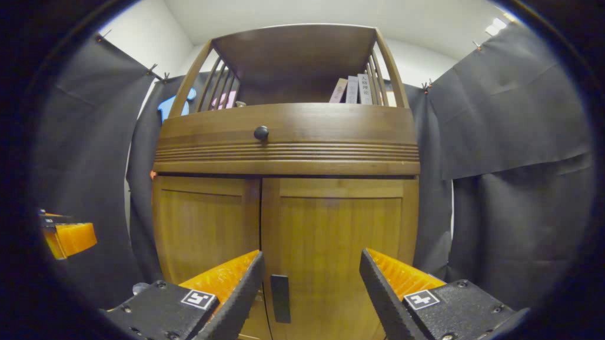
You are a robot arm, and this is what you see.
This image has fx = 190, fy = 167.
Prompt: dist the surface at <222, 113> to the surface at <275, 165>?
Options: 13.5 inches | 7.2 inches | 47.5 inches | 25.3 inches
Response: 7.2 inches

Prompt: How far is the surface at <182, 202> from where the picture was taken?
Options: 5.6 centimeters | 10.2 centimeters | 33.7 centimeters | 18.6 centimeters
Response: 33.7 centimeters

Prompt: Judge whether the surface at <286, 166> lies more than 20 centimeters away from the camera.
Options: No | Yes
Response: Yes

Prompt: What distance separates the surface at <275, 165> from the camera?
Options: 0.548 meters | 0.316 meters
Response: 0.316 meters

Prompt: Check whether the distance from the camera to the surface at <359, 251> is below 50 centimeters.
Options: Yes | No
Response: Yes

